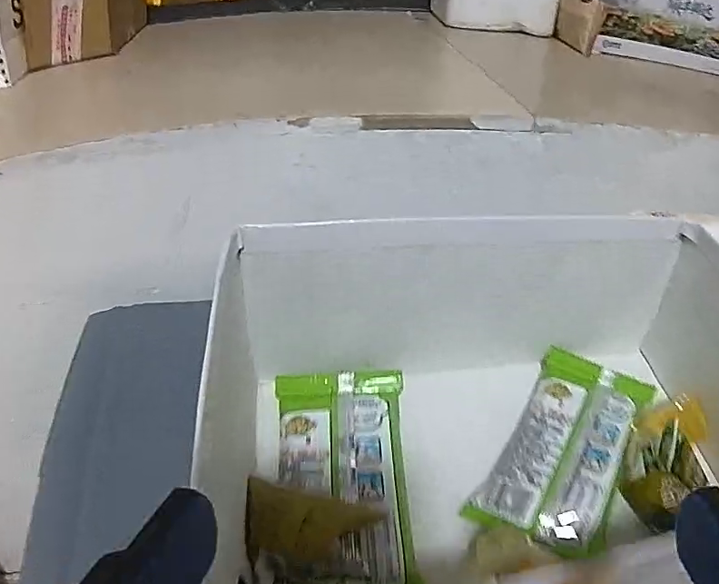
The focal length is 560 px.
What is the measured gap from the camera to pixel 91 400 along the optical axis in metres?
0.353

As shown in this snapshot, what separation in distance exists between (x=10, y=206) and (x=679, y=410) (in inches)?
20.33

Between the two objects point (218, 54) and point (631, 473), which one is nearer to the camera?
point (631, 473)

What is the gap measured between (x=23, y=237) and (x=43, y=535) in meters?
0.248

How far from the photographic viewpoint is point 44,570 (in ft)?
0.817

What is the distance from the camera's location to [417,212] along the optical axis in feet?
1.495

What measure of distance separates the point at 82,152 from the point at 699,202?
56.4cm

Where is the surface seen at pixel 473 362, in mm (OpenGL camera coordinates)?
(75, -47, -364)

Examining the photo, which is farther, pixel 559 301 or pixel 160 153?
pixel 160 153

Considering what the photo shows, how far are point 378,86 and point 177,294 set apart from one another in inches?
9.86

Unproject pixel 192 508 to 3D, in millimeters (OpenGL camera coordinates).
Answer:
(-34, -41, -101)

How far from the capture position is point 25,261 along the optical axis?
0.418 m

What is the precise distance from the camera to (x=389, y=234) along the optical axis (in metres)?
0.305

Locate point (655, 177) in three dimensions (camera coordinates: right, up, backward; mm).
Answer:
(273, 112, -464)

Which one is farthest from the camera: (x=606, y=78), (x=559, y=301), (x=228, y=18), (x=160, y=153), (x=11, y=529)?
(x=228, y=18)

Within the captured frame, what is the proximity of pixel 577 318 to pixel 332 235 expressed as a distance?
17.3 cm

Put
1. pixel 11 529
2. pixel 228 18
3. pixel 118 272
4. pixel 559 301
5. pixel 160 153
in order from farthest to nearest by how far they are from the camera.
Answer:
pixel 228 18, pixel 11 529, pixel 118 272, pixel 160 153, pixel 559 301

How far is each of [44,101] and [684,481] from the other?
63.8cm

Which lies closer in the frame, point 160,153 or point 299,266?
point 299,266

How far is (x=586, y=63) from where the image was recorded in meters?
0.625

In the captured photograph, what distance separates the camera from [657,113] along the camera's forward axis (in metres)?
0.478

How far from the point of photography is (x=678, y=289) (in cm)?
33.2

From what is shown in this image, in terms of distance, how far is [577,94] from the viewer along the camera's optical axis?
50.1 cm
